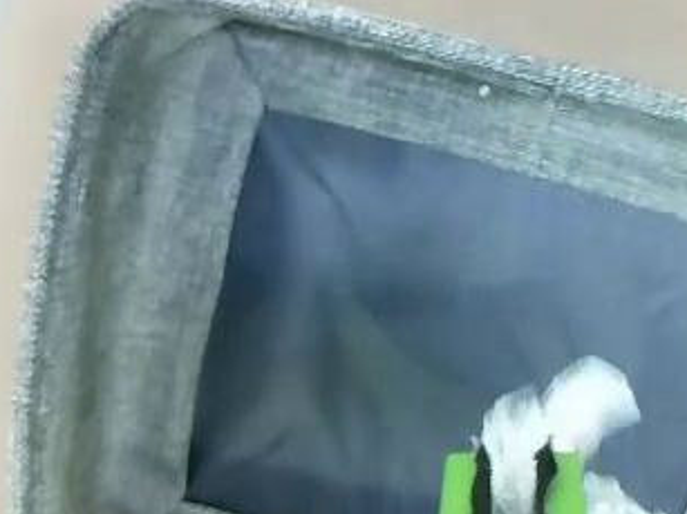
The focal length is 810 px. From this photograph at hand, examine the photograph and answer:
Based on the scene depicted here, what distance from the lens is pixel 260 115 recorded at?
299mm

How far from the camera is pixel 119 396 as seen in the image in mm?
311

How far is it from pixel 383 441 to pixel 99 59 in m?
0.18

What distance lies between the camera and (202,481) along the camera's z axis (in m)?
0.32

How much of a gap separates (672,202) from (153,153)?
0.19 metres

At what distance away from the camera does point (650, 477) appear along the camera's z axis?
29.9 cm

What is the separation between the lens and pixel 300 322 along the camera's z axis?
309 mm

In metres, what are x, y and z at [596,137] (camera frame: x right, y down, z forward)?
(0.090, -0.044, 0.279)

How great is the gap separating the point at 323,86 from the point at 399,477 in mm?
154

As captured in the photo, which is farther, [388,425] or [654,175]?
[388,425]

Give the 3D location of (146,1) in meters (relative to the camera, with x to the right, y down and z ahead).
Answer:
(-0.057, -0.071, 0.217)

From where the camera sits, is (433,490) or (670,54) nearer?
(670,54)

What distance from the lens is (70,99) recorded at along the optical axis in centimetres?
22.5

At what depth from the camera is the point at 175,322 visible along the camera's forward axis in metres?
0.31

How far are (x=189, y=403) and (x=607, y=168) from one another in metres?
0.18

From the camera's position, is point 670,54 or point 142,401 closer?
point 670,54

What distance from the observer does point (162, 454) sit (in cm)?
31.9
